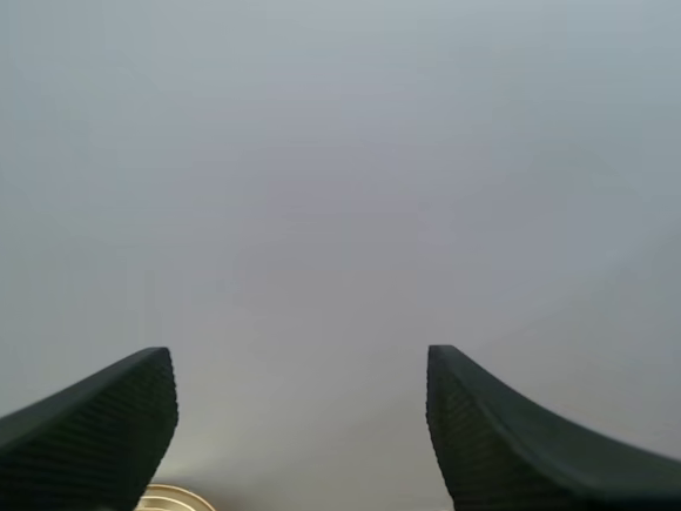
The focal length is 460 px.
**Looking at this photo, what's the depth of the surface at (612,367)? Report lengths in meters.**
about 0.462 meters

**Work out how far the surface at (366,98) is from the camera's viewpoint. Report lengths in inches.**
about 12.2 inches

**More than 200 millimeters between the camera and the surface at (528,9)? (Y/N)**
Y

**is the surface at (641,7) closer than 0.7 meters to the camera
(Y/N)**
Y

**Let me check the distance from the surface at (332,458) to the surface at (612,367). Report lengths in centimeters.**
about 30.0 centimeters

